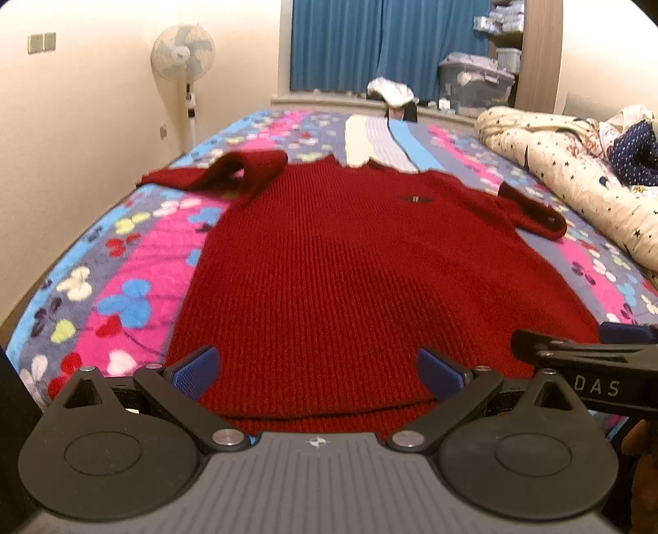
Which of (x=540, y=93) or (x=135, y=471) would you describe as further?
(x=540, y=93)

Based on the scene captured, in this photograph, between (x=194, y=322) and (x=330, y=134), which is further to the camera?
(x=330, y=134)

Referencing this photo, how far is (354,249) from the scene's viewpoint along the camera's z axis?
1.184ft

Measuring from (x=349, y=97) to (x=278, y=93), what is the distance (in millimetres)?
595

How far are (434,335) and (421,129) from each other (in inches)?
58.47

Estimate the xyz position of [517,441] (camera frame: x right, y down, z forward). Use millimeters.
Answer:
(43, 37, 50)

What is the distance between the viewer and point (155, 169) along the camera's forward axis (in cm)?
181.1

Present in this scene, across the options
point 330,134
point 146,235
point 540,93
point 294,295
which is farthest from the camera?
point 540,93

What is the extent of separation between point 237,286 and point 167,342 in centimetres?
9.3

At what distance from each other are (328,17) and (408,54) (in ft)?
2.591

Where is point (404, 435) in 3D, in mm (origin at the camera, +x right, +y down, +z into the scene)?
(18, 36, 60)

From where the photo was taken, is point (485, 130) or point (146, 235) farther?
point (485, 130)

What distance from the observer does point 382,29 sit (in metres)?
2.020

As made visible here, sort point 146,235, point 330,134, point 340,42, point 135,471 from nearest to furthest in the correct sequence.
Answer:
point 135,471
point 146,235
point 330,134
point 340,42

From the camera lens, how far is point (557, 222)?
49.8 centimetres

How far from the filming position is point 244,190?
0.492 m

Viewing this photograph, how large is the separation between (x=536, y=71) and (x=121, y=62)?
289.2 cm

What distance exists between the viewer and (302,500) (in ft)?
0.139

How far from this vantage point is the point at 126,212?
467 millimetres

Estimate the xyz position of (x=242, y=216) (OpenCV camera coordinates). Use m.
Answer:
(-0.116, -0.086, 0.436)

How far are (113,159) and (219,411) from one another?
1.784 metres

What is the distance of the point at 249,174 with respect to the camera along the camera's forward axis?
1.554 ft

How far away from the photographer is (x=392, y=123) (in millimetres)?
1430
